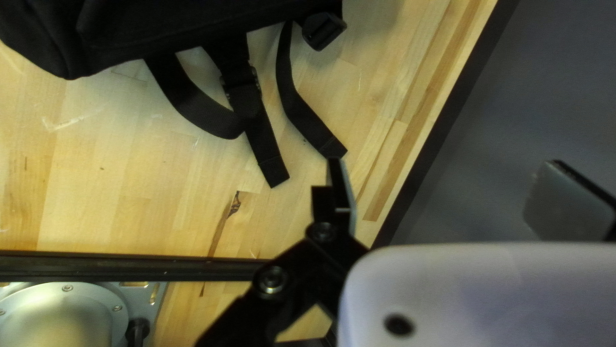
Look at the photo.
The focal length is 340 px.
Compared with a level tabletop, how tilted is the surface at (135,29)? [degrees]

4

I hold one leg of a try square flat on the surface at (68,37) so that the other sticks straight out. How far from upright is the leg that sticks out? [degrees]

33

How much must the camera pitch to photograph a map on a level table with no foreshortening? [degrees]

37

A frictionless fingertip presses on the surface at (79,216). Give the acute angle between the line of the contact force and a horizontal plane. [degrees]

90

